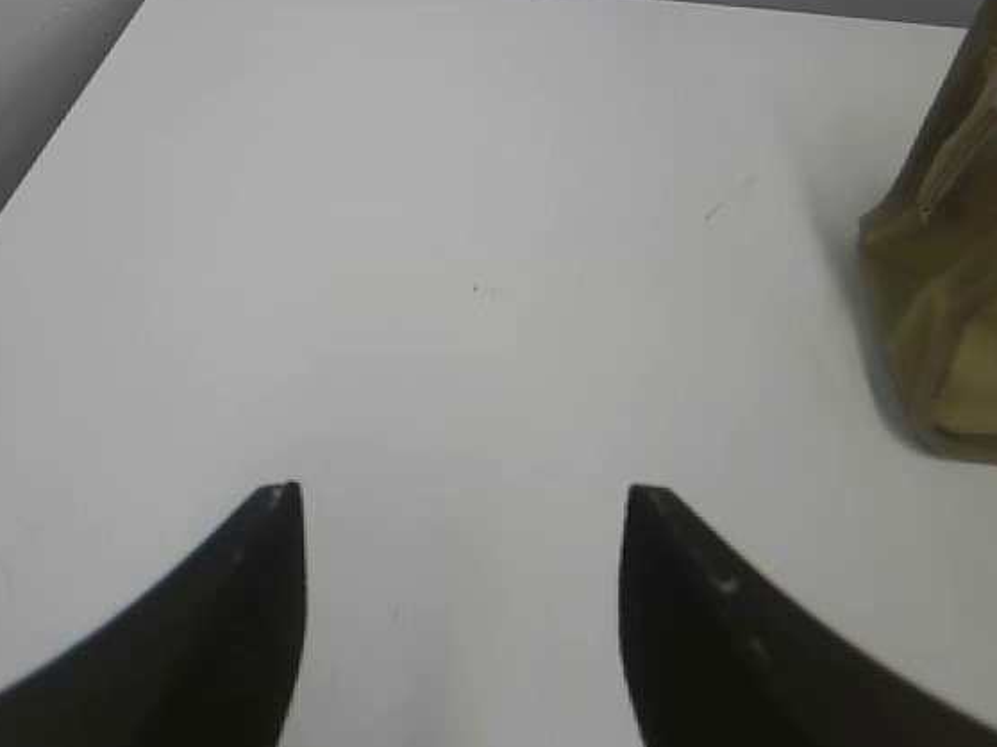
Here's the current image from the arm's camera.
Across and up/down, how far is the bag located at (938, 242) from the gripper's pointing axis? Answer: 23.4 cm to the right; 4.8 cm down
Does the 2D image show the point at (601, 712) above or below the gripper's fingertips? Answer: below
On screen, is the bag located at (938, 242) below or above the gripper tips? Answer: above
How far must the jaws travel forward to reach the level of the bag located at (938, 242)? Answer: ~31.3 cm
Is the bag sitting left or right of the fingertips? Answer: right
